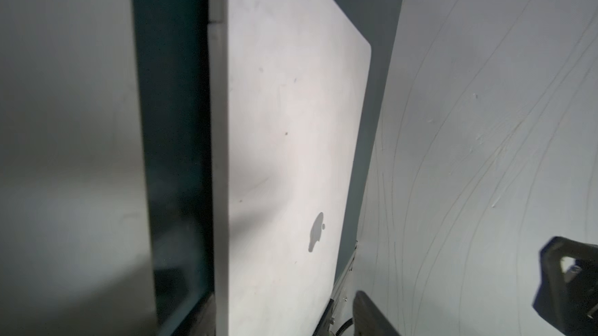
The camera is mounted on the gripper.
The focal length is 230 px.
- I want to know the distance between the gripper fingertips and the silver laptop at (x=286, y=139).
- The fingertips are 0.072 meters from the silver laptop at (x=286, y=139).
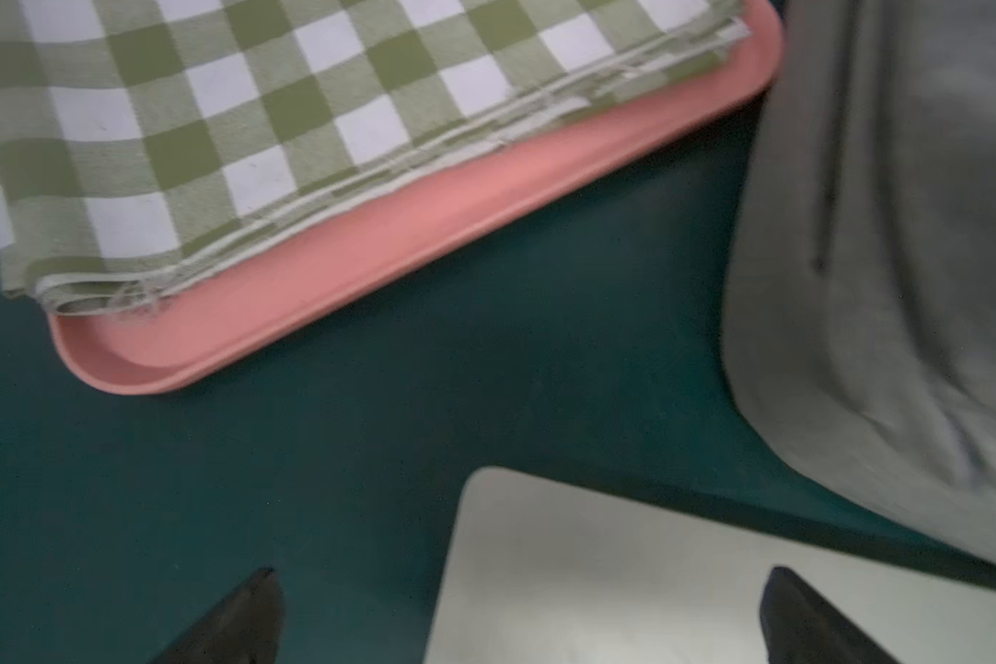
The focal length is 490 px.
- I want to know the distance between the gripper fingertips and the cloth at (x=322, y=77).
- The fingertips are 0.204 meters from the cloth at (x=322, y=77).
